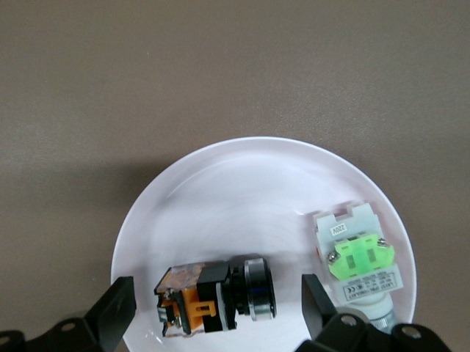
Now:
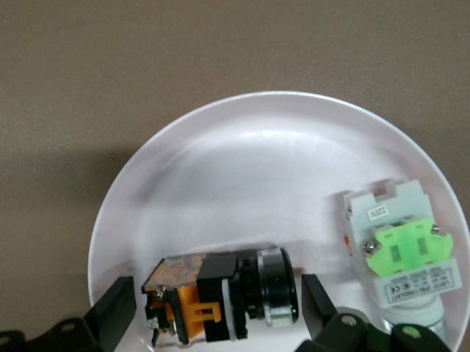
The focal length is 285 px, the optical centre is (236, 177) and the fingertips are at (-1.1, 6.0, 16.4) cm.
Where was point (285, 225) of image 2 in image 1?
[268, 239]
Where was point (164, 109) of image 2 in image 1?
[170, 147]
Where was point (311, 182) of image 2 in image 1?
[288, 204]
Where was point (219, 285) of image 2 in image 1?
[214, 288]
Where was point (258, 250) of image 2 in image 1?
[246, 260]
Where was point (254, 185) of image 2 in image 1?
[243, 207]
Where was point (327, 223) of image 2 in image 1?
[301, 237]
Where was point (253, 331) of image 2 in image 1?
[241, 324]
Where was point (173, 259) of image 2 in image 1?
[178, 268]
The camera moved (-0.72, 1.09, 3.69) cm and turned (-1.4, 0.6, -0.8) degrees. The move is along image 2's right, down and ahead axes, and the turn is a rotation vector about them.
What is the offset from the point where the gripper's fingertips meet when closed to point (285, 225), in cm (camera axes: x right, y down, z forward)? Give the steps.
Same point in image 1: (268, 239)
Lens distortion: small
Corrected for the turn = (268, 239) rotated by (1.4, -0.6, 0.8) degrees = (264, 232)
Shift in x = 264 - 285 = -21 px
Pixels from centre = 264 - 236 = 28 px
Depth = (focal length × move right - pixels from centre × move ahead) / shift = (285 × (-0.72) - 28 × 3.69) / (-21) = (-205.2 - 103.32) / (-21) = -308.52 / (-21) = 14.7 cm
Right of the camera = (x - centre x) × depth / focal length = (285 - 236) × 14.7 / 285 = 2.5 cm
Down from the camera = (y - centre y) × depth / focal length = (225 - 177) × 14.7 / 285 = 2.5 cm
Offset = (right, down, depth) - fingertips = (2.5, 2.5, 14.7) - (-1.1, 6.0, 16.4) = (3.6, -3.5, -1.7) cm
Would closing now pinch that exact spot? no
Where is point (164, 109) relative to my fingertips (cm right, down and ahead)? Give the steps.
Same point in image 1: (170, 147)
Lens distortion: small
Corrected for the turn = (170, 147) rotated by (1.4, -0.6, 0.8) degrees = (167, 139)
Shift in y = 139 - 109 = 30 px
Pixels from centre = 139 - 177 = -38 px
Depth = (focal length × move down - pixels from centre × move ahead) / shift = (285 × 1.09 - (-38) × 3.69) / 30 = (310.65 - (-140.22)) / 30 = 450.87 / 30 = 15.0 cm
Right of the camera = (x - centre x) × depth / focal length = (164 - 236) × 15.0 / 285 = -3.8 cm
Down from the camera = (y - centre y) × depth / focal length = (109 - 177) × 15.0 / 285 = -3.6 cm
Offset = (right, down, depth) - fingertips = (-3.8, -3.6, 15.0) - (-1.1, 6.0, 16.4) = (-2.7, -9.6, -1.4) cm
Would closing now pinch that exact spot? no
